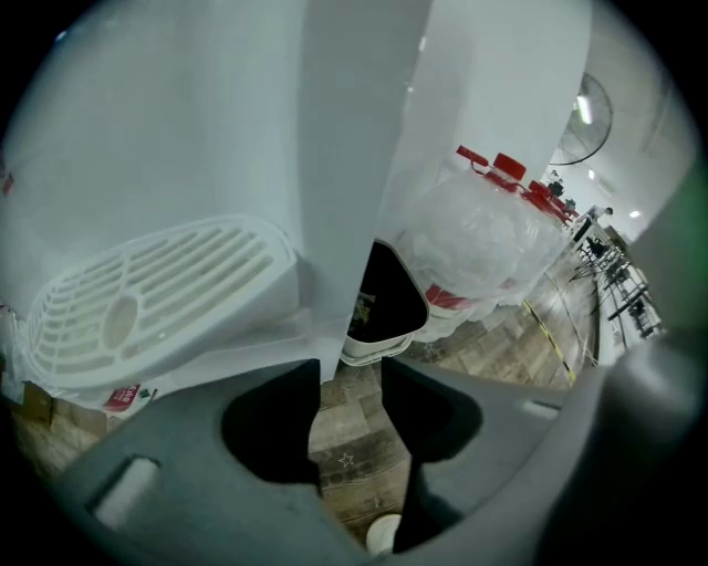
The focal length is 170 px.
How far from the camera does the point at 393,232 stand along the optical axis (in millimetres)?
427

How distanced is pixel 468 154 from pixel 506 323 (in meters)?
0.718

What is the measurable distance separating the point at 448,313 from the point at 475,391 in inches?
14.98

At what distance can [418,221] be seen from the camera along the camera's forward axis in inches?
13.25

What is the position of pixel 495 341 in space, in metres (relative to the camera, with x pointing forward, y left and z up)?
(0.527, -0.566, -0.246)

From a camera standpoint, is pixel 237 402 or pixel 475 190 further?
pixel 475 190

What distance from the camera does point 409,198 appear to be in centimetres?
36.2

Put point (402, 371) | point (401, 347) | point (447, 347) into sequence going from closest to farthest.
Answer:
point (402, 371) < point (401, 347) < point (447, 347)

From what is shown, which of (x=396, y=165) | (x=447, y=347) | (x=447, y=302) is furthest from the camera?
(x=447, y=347)

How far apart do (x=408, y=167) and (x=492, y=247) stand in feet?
0.751

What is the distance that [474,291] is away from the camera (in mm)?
291

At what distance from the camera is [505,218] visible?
19.8 centimetres

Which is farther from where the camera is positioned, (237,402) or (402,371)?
(402,371)

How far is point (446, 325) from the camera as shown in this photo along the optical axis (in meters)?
0.428

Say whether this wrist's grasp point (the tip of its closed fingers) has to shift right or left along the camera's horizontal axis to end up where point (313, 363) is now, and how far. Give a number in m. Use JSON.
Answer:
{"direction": "left", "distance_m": 0.030}

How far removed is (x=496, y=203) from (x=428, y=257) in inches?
5.97

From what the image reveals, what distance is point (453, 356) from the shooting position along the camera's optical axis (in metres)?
0.480

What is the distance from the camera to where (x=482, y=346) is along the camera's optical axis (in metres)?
0.508

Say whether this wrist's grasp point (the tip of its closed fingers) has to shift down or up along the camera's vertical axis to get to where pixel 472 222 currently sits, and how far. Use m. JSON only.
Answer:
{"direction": "up", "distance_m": 0.145}

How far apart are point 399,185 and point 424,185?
6.3 cm

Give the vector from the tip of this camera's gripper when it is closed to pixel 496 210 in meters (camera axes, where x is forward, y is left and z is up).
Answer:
(0.094, -0.216, 0.162)

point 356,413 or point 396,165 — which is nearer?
point 396,165

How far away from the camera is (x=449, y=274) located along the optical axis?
0.914 feet

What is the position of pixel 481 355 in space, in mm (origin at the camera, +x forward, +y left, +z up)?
(487, -465, -276)

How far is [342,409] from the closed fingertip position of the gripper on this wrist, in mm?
376

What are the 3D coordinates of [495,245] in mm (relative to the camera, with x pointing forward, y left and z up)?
(210, -218, 52)

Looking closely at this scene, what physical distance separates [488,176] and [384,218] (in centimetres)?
24.2
